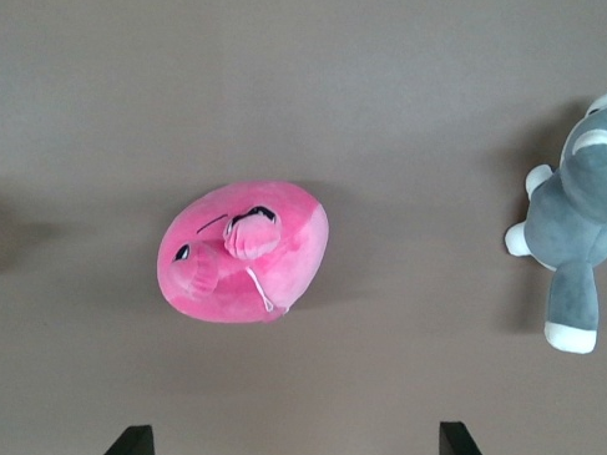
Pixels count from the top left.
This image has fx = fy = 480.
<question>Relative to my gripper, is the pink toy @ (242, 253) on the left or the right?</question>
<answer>My answer: left.</answer>
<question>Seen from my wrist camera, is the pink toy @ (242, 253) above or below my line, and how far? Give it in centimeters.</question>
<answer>3.3 centimeters up.</answer>
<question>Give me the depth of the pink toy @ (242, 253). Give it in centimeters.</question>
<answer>Its depth is about 40.8 centimeters.</answer>
